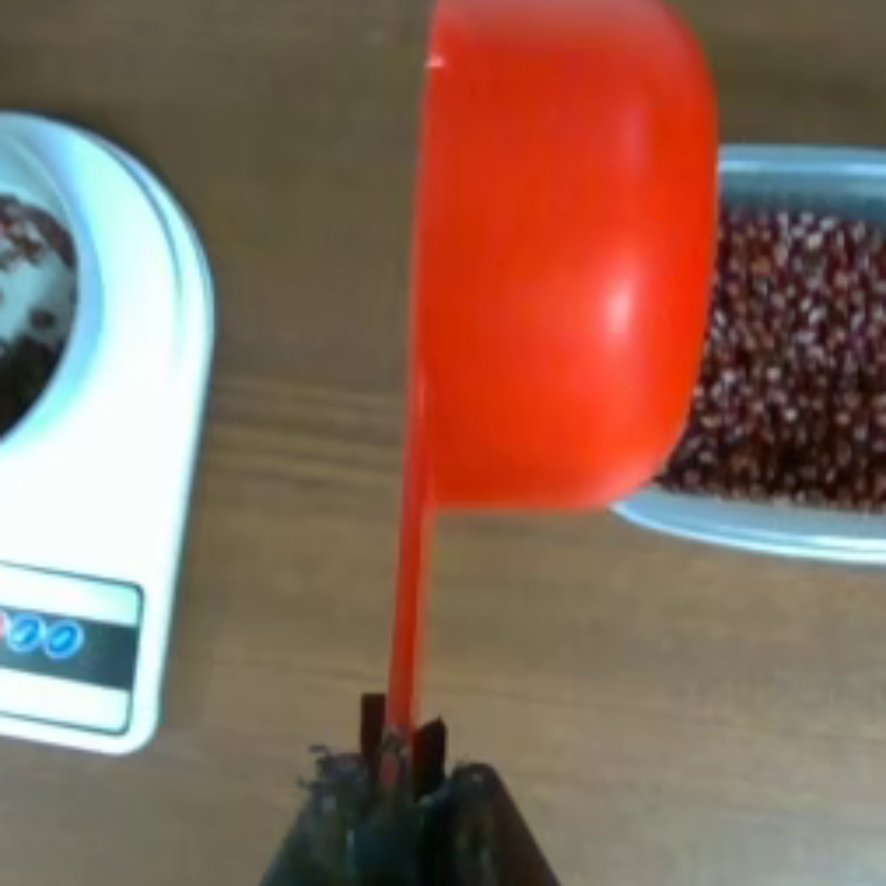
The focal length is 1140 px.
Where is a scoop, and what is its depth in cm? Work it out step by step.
Location: (565, 187)
Edges: (410, 348), (697, 365)
Apparent span = sqrt((697 - 410)^2 + (365 - 348)^2) = 288 px
Real span: about 2.6 cm
Depth = focal length * real span / apparent span = 1140 * 2.6 / 288 = 10.3 cm
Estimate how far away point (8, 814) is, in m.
0.42
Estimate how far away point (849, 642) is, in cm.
39.4
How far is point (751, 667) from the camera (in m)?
0.40
